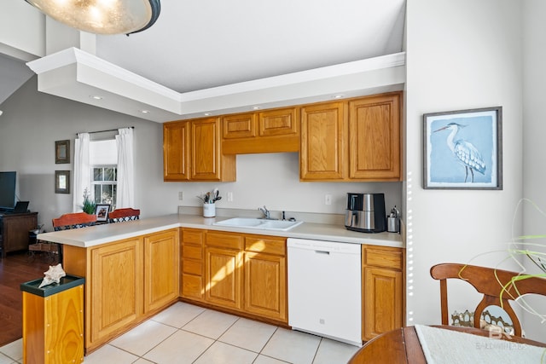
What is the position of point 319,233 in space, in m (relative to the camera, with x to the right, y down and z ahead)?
(0.42, 0.46, 2.38)

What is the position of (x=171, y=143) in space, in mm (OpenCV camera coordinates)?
(-1337, -504, 3467)

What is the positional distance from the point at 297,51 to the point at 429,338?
7.46 feet

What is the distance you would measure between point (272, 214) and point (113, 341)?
6.31 ft

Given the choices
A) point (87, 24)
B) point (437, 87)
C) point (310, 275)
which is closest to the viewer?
point (87, 24)

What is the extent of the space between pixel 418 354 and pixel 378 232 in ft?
4.83

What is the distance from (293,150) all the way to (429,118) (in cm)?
127

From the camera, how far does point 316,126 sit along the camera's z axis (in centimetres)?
261

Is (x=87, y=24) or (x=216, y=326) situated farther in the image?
(x=216, y=326)

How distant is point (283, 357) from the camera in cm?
211

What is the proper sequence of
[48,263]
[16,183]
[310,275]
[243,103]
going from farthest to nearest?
[16,183] > [48,263] > [243,103] > [310,275]

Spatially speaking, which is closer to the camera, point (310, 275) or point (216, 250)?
point (310, 275)

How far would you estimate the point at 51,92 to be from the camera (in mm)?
2301

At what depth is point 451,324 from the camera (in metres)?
1.76

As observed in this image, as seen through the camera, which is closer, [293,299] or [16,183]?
[293,299]

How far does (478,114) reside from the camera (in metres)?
1.72

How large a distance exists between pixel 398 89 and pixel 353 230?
4.27 ft

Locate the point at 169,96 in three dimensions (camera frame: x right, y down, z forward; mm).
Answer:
(-1161, -955, 2959)

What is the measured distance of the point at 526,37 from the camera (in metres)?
1.58

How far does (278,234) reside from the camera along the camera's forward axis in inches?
97.6

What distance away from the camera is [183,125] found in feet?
11.0

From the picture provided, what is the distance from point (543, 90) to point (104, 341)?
352cm

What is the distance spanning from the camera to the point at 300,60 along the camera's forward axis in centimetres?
256
